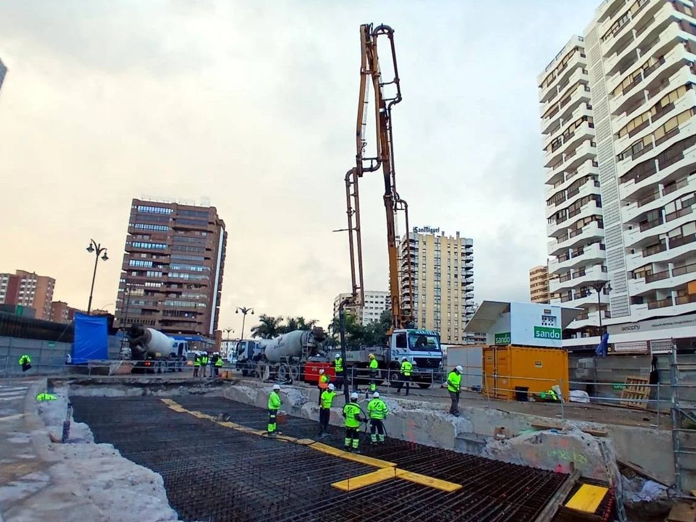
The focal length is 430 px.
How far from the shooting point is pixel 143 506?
4457 millimetres

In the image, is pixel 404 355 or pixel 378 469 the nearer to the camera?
pixel 378 469

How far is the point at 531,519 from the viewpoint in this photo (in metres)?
5.80

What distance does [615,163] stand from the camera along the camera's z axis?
136 ft

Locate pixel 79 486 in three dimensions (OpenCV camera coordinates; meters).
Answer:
(-2.78, 2.35, 4.47)

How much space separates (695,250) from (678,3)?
2328 cm

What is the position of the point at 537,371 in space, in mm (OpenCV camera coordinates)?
(6284, 3685, 14197)

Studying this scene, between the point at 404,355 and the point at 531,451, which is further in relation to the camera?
the point at 404,355

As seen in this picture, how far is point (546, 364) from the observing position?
14412 mm

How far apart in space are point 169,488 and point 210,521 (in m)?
1.63

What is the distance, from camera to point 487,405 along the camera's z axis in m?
11.8

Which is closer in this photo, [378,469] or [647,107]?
[378,469]

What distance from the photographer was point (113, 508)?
4.23 metres

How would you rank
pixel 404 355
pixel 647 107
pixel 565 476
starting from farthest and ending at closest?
1. pixel 647 107
2. pixel 404 355
3. pixel 565 476

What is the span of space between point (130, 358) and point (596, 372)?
2528 centimetres

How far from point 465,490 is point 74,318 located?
2496 centimetres

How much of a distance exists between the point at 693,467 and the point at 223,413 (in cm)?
1237

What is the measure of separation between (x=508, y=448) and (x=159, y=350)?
24.9 meters

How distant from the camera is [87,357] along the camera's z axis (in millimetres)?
24938

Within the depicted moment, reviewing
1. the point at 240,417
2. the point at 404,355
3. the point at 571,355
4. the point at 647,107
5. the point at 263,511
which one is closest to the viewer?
the point at 263,511

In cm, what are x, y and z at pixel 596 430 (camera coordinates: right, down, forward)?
(508, 346, 872)

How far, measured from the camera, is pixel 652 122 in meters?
37.4

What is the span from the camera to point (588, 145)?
1755 inches
